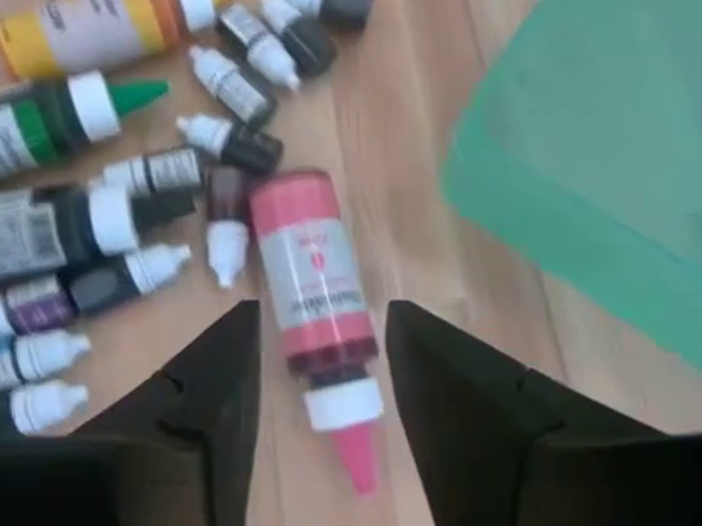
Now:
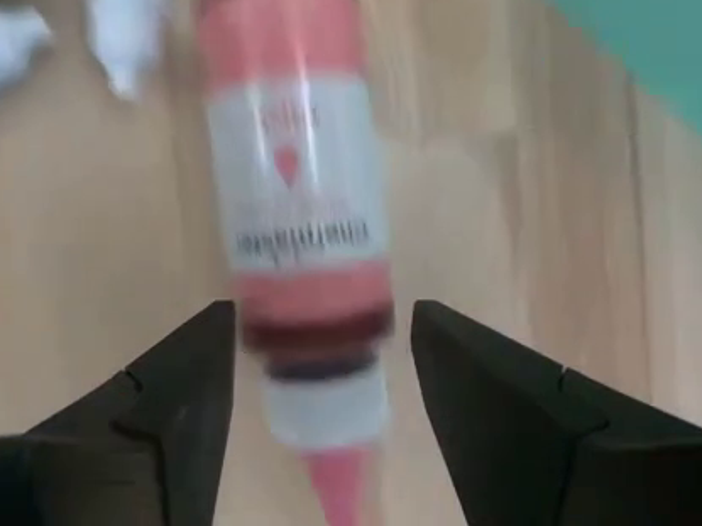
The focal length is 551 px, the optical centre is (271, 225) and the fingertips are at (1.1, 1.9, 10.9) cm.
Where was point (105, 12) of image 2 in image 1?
[216, 243]
